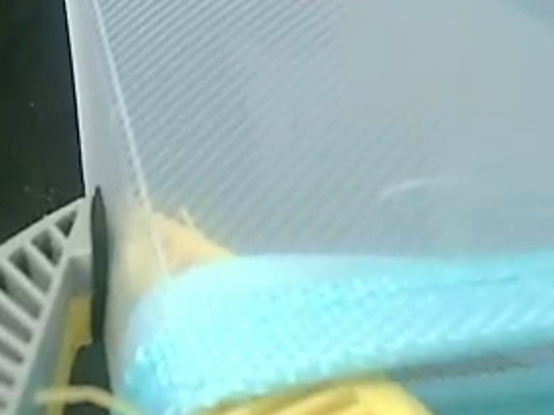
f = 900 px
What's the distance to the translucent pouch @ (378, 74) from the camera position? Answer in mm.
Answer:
It's 220mm away.
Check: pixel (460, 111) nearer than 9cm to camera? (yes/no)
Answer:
no
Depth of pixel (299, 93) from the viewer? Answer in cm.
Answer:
Pixel (299, 93) sits about 21.1cm away.
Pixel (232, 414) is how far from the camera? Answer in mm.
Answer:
Close to 95mm.
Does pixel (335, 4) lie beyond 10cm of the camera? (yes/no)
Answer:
yes
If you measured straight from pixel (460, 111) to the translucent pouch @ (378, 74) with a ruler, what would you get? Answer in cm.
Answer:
They're about 2.1cm apart.
